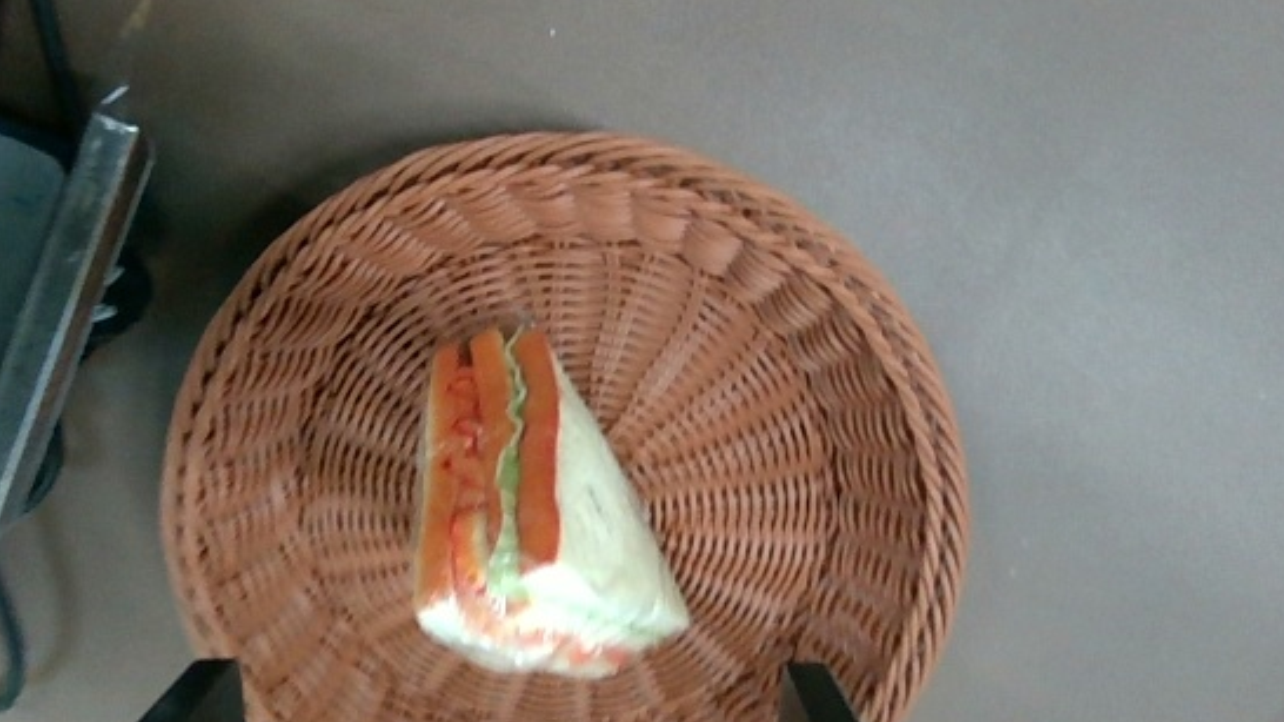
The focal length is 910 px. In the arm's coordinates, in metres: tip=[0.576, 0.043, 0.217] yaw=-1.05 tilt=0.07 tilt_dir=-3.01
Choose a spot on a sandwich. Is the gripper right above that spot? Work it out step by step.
Sandwich: at (532, 513)
Where the gripper would land: (555, 471)
Offset right in the image ~ -0.006 m
Offset up in the image ~ -0.008 m
Image right, in the arm's axes = (cos(yaw), sin(yaw)) = (cos(-1.05), sin(-1.05)) = (0.498, -0.867)
Image up, in the arm's axes = (-sin(yaw), cos(yaw)) = (0.867, 0.498)
Move = offset right * image right + offset up * image up = -0.006 * (0.498, -0.867) + (-0.008) * (0.867, 0.498) = (-0.010, 0.001) m
Target = tip + move = (0.576, 0.043) + (-0.010, 0.001) = (0.566, 0.044) m
Distance to move = sqrt((-0.010)**2 + 0.001**2) = 0.010 m
Lined up (within 0.02 m)? 0.010 < 0.02, so yes
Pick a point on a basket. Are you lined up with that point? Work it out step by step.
Basket: at (819, 443)
Where the gripper would land: (555, 471)
Offset right in the image ~ 0.100 m
Offset up in the image ~ -0.019 m (measured parallel to the ground, though from here the point appears above the landing spot)
Image right, in the arm's axes = (cos(yaw), sin(yaw)) = (cos(-1.05), sin(-1.05)) = (0.498, -0.867)
Image up, in the arm's axes = (-sin(yaw), cos(yaw)) = (0.867, 0.498)
Move = offset right * image right + offset up * image up = 0.100 * (0.498, -0.867) + (-0.019) * (0.867, 0.498) = (0.033, -0.096) m
Target = tip + move = (0.576, 0.043) + (0.033, -0.096) = (0.609, -0.053) m
Distance to move = sqrt(0.033**2 + (-0.096)**2) = 0.102 m
Lined up (within 0.02 m)? 0.102 >= 0.02, so no
